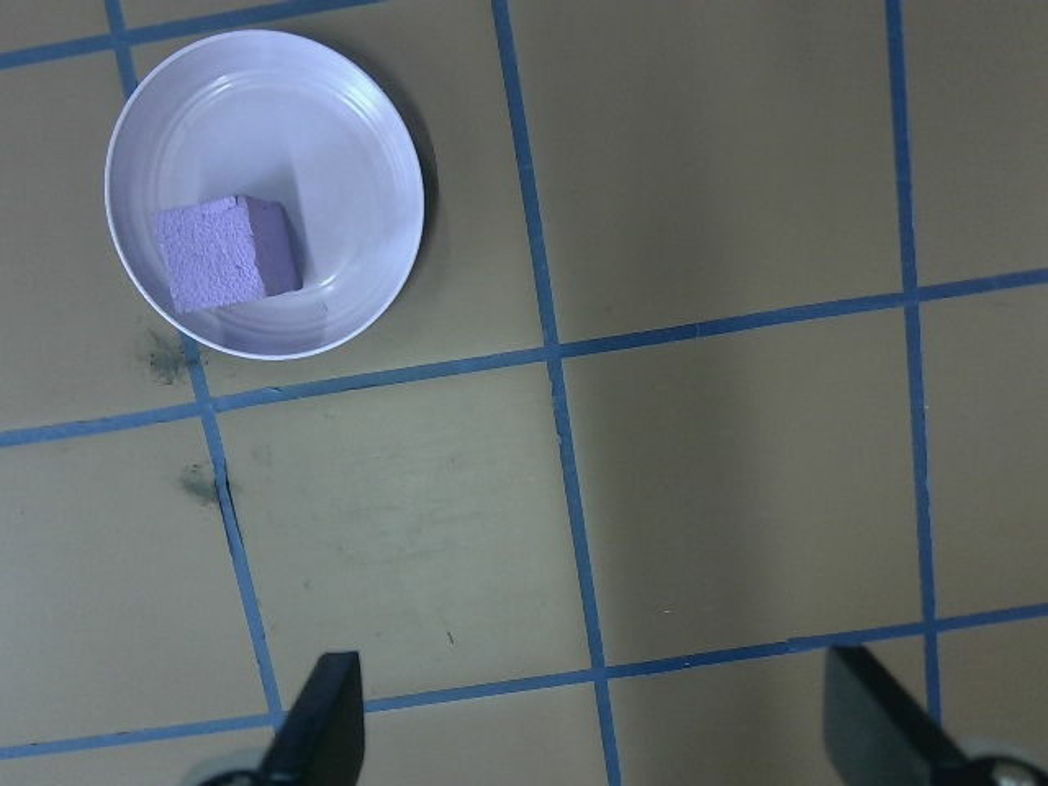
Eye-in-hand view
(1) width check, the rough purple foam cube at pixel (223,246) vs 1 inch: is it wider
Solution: yes
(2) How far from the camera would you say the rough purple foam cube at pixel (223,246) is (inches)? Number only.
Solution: 17.1
